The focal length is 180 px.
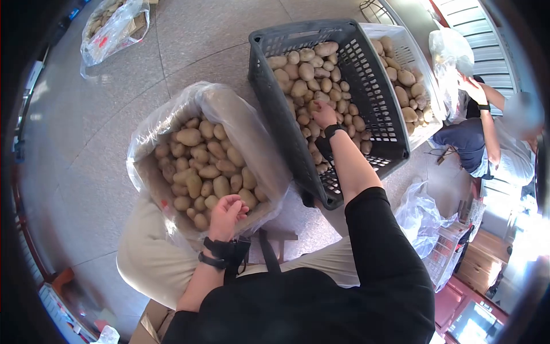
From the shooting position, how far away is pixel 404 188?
806 mm

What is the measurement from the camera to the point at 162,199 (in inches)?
17.33

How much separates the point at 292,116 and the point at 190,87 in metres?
0.30

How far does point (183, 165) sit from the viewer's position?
1.662ft

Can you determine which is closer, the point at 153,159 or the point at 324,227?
the point at 153,159

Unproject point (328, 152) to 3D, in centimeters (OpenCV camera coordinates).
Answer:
(11.9, -5.9, 42.4)

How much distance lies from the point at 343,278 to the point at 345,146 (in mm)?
293

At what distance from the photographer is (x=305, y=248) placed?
76.3 cm

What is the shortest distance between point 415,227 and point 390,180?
323 mm

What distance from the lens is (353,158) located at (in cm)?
33.1

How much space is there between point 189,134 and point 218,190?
0.622ft

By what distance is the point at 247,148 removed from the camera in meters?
0.45

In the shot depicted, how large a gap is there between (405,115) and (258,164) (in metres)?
0.54

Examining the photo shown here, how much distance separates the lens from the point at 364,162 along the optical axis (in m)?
0.31

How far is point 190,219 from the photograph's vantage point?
0.51m

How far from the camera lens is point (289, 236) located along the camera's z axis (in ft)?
2.28

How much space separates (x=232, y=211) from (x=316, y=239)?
1.745ft

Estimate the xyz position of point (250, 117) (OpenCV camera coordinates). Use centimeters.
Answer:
(-8.9, -17.2, 50.0)

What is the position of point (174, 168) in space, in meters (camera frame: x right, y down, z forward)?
(-0.340, -0.023, 0.495)
